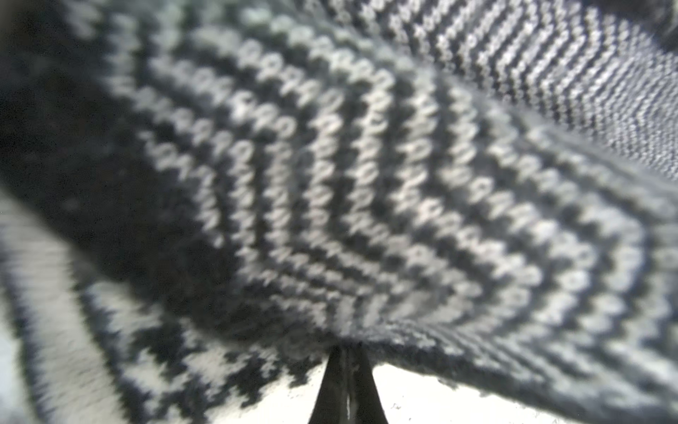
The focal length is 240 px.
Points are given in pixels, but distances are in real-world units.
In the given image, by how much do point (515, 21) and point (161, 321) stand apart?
0.499 feet

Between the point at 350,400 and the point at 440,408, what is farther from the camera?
the point at 440,408

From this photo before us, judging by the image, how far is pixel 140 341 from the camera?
79mm

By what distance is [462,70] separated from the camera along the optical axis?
0.264ft

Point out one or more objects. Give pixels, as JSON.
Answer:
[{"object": "scarf", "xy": [367, 183]}]

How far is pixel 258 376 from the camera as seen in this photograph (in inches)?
3.67

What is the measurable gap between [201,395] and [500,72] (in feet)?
0.501

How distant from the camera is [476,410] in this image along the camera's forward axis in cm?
14.0

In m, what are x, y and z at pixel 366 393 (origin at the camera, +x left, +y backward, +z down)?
(-0.006, -0.064, 0.045)

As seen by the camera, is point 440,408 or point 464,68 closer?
point 464,68

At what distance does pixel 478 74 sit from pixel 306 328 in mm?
106

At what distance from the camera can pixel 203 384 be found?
8.6 centimetres

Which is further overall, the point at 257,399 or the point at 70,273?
the point at 257,399

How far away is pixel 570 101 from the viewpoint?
0.313 ft

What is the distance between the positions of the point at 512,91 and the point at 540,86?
0.042 ft

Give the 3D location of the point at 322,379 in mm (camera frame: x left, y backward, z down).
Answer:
(6, -69, 45)

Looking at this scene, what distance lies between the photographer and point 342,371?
0.242 ft

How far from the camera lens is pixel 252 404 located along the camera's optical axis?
9.5cm
